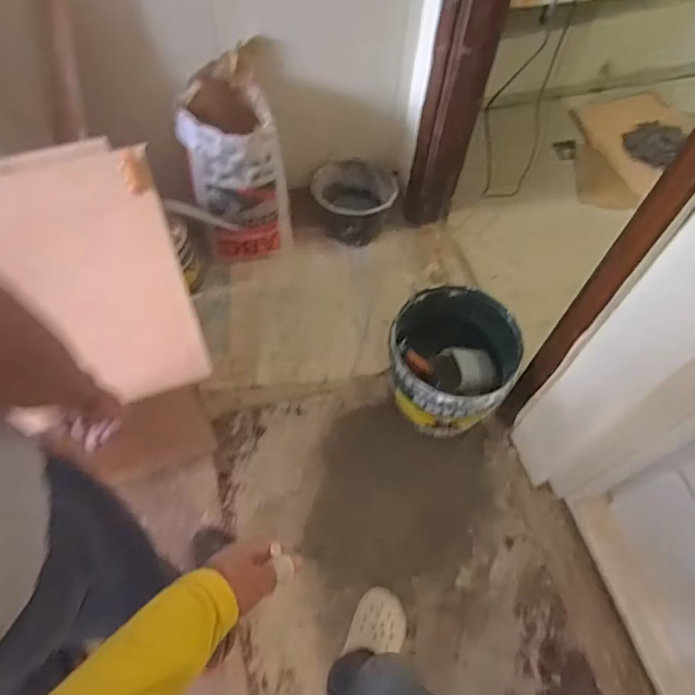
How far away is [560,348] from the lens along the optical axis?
117.4 cm

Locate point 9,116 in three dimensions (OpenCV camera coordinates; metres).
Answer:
(-0.799, -0.545, 1.277)

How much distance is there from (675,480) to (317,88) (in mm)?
1368

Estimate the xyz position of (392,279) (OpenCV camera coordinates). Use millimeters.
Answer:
(148, -225, 1781)

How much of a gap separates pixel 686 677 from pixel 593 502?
0.383 meters

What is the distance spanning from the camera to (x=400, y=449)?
56.51 inches

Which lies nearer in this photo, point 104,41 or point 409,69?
point 104,41

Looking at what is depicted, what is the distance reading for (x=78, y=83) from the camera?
4.278 ft

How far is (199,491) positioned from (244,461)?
0.140 metres

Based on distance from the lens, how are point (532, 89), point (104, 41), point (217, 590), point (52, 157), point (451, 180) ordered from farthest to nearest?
point (451, 180)
point (532, 89)
point (104, 41)
point (52, 157)
point (217, 590)

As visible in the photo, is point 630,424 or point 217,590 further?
point 630,424

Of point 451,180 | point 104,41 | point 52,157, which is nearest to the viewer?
point 52,157

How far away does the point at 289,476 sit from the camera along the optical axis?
4.770 ft

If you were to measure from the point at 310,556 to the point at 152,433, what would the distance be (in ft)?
1.623

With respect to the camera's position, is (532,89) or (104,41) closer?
(104,41)

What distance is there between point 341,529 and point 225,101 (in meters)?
1.188

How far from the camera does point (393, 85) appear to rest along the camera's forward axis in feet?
5.332

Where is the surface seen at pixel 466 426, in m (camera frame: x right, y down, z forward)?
(0.317, 0.210, 1.442)

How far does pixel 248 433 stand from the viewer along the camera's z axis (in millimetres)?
1516

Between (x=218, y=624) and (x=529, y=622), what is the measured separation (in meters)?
1.043

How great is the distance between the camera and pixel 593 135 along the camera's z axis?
254.2 cm

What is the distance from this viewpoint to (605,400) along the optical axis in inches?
43.22

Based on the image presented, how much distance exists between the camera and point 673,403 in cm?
96.0
